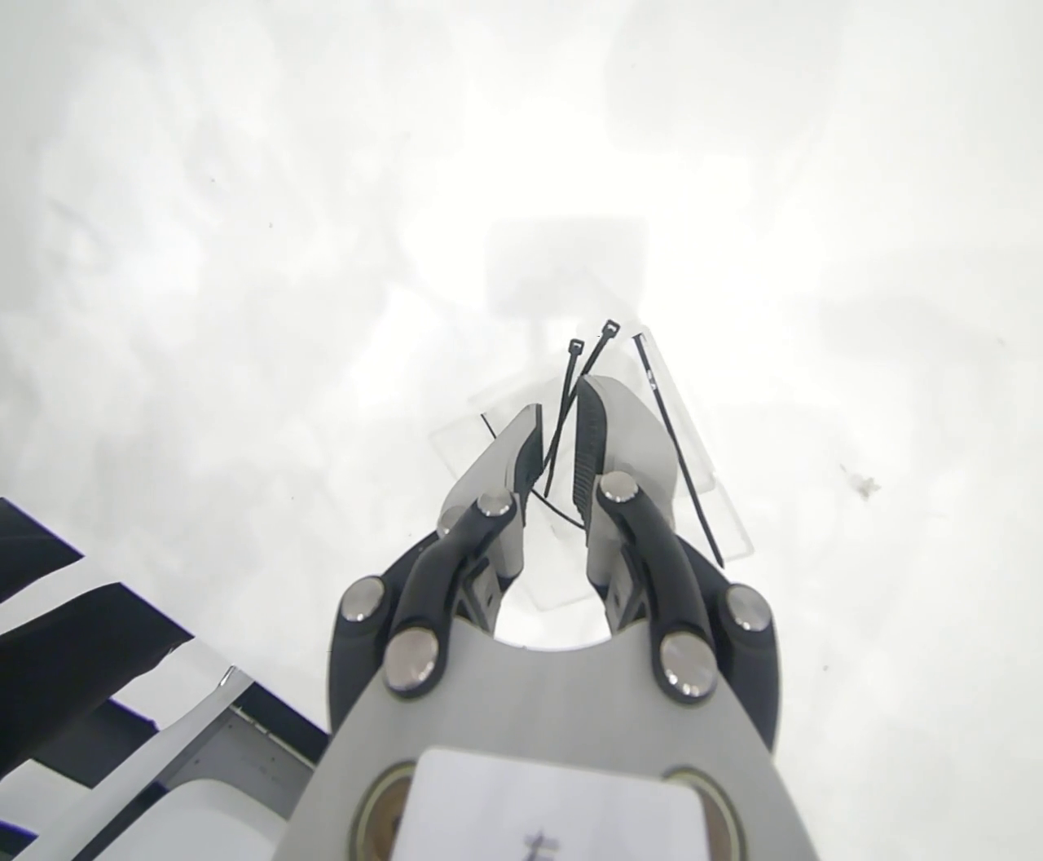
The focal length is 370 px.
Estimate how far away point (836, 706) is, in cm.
19.2
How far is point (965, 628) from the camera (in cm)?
16.6
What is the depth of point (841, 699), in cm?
19.0
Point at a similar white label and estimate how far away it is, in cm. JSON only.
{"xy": [473, 805], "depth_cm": 4.4}
